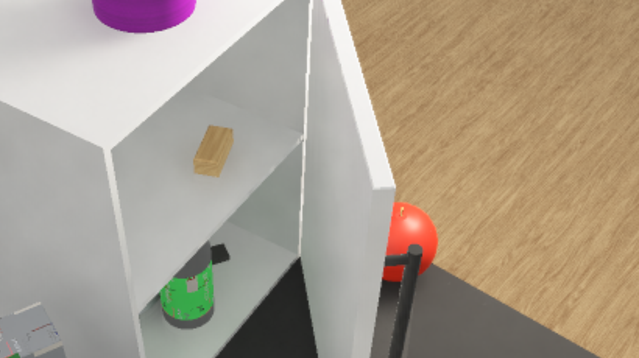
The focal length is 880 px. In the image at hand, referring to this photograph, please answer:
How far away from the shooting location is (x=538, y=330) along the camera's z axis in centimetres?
88.4

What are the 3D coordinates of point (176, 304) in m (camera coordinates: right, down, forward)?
(-0.136, 0.119, 0.829)

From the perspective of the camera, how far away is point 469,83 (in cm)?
226.6

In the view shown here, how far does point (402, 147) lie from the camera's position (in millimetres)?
2075

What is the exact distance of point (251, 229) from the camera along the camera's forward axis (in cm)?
95.1

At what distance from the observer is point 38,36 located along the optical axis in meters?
0.63

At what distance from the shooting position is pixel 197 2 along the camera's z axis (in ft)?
2.20

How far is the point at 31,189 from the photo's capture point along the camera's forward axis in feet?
2.04

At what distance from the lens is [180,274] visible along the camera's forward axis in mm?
799

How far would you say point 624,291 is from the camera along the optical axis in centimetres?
178.0
